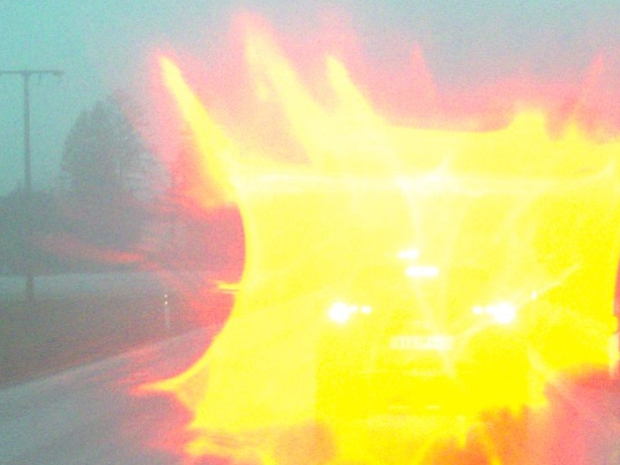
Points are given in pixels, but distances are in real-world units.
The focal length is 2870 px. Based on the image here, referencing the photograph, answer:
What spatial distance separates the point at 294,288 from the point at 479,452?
1933mm

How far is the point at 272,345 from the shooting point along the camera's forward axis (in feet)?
74.0

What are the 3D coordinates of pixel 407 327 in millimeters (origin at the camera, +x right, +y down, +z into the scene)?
(762, 739, 22423)

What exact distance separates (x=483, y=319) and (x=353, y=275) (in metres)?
1.07

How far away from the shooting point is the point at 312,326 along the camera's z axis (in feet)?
74.0

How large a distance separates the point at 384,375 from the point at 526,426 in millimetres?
1188

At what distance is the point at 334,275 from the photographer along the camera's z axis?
73.8 feet

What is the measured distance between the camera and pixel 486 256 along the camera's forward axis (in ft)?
73.5

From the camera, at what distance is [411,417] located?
22.6 metres

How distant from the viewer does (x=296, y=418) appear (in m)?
22.6

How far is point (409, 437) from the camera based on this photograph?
22.4 m

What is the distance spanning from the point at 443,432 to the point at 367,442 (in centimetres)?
60

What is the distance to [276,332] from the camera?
22.6 metres

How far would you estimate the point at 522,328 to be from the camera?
2248 centimetres

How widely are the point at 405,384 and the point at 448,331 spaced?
0.53 metres

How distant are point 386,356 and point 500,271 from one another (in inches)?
44.1

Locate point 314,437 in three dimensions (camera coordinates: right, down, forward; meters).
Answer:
(0.03, 1.59, 22.38)

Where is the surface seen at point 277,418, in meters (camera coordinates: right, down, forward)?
(-0.26, 1.45, 22.48)
